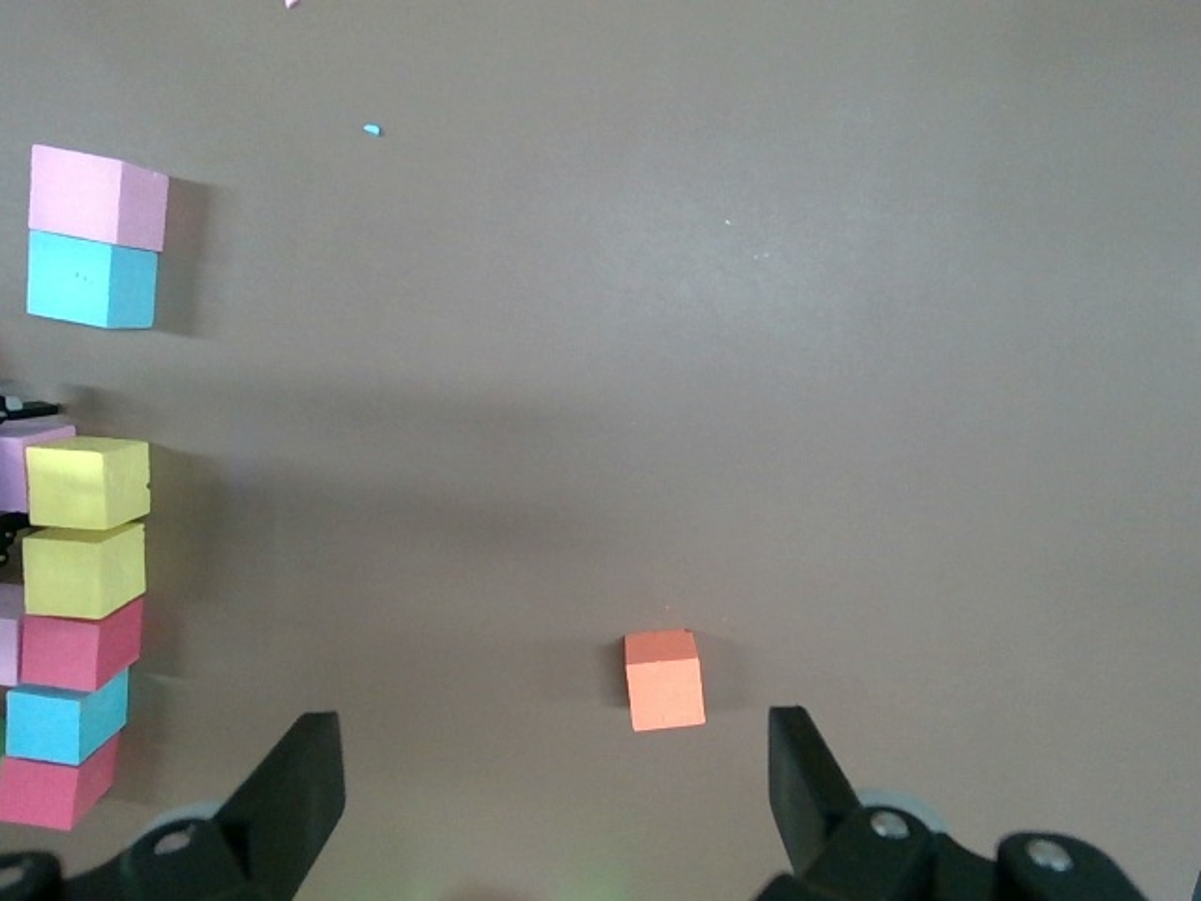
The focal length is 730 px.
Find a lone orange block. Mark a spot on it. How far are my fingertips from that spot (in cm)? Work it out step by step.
Where the fingertips would meet: pixel (556, 718), depth ≈ 16.4 cm
Lone orange block: pixel (667, 682), depth ≈ 58.8 cm
Forward = object depth - fingertip depth = 58.8 - 16.4 = 42.4 cm
Right of the fingertips ≈ 6.1 cm
Down from the fingertips ≈ 12.6 cm
Straight-line distance = √(forward² + right² + down²) = √(42.4² + 6.1² + 12.6²) = 44.7 cm
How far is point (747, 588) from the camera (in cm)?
63.6
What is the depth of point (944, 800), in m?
0.674
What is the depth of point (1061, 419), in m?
0.611
